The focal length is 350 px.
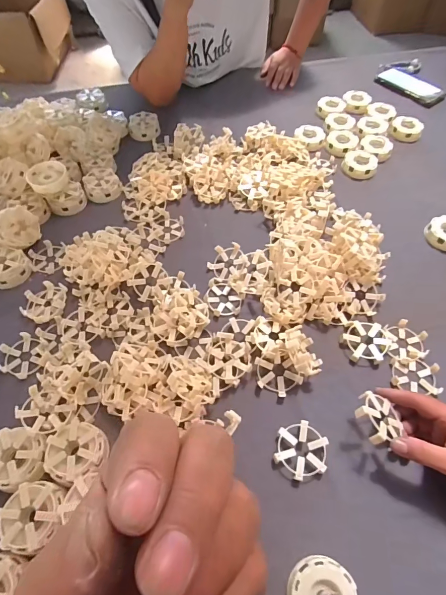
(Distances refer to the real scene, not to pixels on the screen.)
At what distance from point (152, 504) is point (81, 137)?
77.0 cm

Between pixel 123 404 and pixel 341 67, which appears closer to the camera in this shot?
pixel 123 404

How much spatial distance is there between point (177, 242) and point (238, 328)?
20.6 cm

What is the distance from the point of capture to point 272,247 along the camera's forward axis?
1.814 feet

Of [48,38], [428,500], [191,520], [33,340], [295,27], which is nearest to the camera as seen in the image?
[191,520]

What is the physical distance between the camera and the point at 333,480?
40.7cm

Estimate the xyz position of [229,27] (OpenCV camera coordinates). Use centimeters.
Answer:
(1.4, -59.4, 78.1)

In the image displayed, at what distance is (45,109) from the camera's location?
0.733m

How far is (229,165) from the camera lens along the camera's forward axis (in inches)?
26.40

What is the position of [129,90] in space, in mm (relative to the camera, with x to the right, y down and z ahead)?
(-244, -538, 921)

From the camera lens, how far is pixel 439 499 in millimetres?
392

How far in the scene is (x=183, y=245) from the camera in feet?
2.003

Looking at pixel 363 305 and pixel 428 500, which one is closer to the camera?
pixel 428 500

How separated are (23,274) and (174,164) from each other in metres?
0.341

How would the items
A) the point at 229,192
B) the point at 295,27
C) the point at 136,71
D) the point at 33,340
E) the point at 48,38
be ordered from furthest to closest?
the point at 48,38, the point at 295,27, the point at 136,71, the point at 229,192, the point at 33,340

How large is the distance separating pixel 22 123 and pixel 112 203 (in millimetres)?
204

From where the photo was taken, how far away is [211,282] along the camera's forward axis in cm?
54.9

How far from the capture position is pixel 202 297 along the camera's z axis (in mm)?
540

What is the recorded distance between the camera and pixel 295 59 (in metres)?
0.922

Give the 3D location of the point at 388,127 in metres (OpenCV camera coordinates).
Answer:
(0.362, -0.371, 0.775)

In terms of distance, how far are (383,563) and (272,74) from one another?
3.261ft

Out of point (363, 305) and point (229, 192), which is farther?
point (229, 192)

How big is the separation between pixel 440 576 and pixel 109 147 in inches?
32.59
